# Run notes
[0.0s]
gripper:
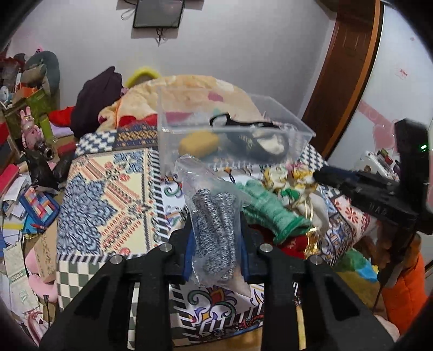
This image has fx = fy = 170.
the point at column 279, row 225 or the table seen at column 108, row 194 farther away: table seen at column 108, row 194
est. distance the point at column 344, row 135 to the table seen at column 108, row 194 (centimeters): 160.8
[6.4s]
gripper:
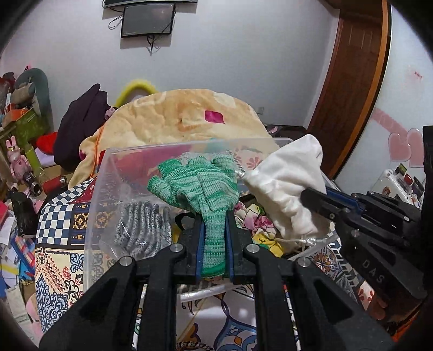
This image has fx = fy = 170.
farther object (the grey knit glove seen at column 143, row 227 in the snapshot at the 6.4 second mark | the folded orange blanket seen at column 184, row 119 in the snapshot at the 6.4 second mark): folded orange blanket
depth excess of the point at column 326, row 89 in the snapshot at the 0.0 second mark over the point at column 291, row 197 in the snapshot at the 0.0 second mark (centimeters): 148.3
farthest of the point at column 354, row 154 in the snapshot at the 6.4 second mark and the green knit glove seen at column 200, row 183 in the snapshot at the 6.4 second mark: point at column 354, row 154 in the snapshot at the 6.4 second mark
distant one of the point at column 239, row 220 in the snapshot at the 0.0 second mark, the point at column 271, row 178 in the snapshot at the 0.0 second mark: point at column 271, row 178 in the snapshot at the 0.0 second mark
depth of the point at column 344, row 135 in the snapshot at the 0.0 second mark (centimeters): 111.0
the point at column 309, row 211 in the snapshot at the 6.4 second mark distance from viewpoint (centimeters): 13.7
